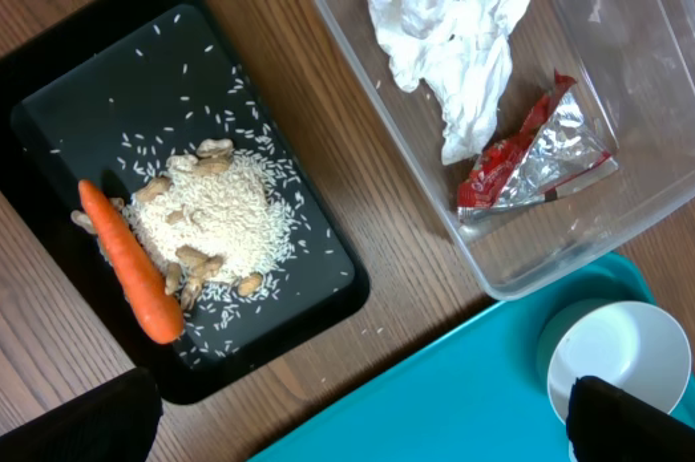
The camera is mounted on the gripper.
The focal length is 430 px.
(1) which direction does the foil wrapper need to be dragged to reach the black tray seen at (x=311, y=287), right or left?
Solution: Left
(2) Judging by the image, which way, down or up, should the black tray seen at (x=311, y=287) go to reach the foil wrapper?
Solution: Up
